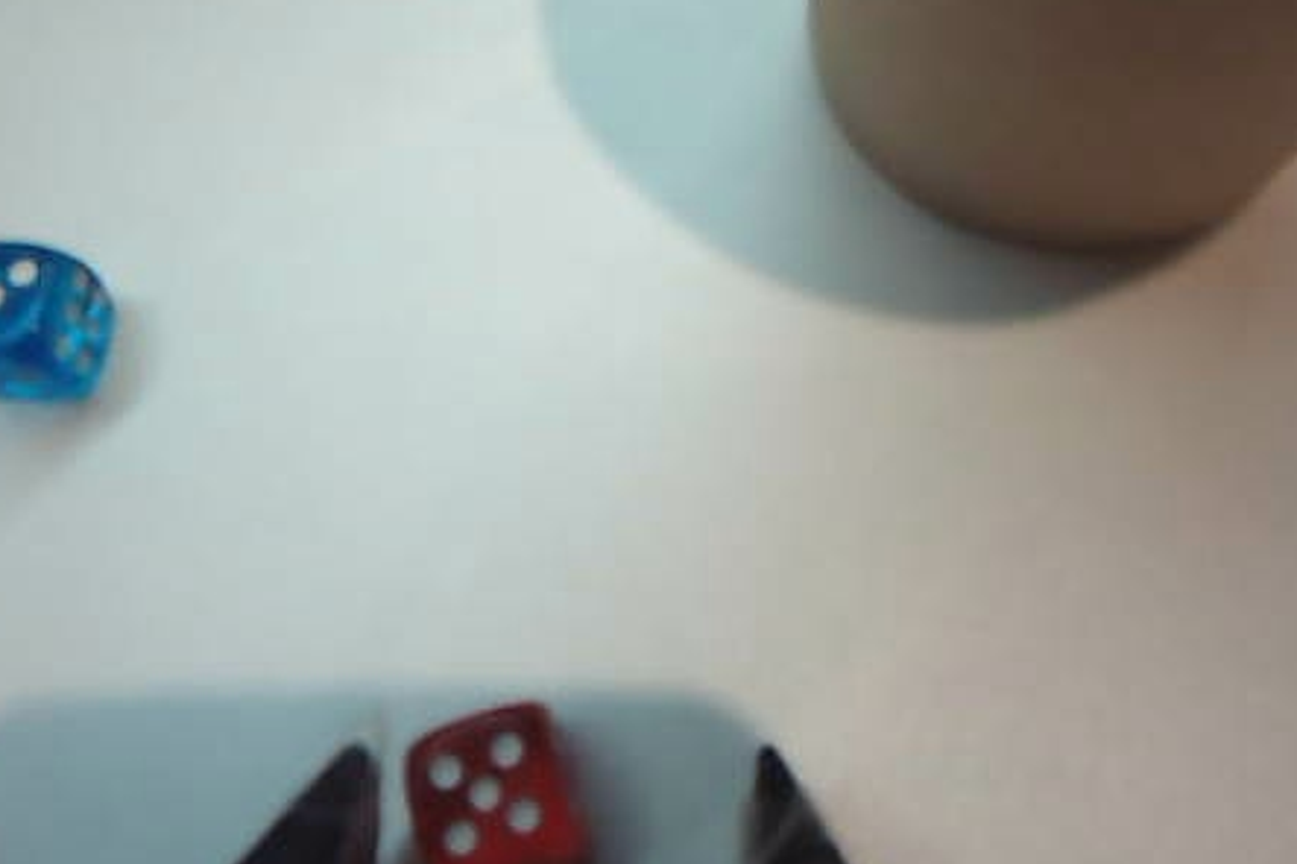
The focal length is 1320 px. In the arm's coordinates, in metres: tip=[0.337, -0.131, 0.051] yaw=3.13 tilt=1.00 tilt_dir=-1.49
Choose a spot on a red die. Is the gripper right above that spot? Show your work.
Red die: pixel (496, 801)
Going straight down, the gripper lands at: (576, 811)
Offset right in the picture ≈ -0.006 m
Offset up in the picture ≈ 0.000 m
Picture right, in the arm's axes = (cos(yaw), sin(yaw)) = (cos(3.13), sin(3.13)) = (-1.000, 0.012)
Picture up, in the arm's axes = (-sin(yaw), cos(yaw)) = (-0.012, -1.000)
Move = offset right * picture right + offset up * picture up = -0.006 * (-1.000, 0.012) + 0.000 * (-0.012, -1.000) = (0.006, 0.000) m
Goal = tip + move = (0.337, -0.131) + (0.006, 0.000) = (0.343, -0.131) m
Distance to move = sqrt(0.006^2 + 0.000^2) = 0.006 m
Lined up (within 0.02 m)? 0.006 < 0.02, so yes
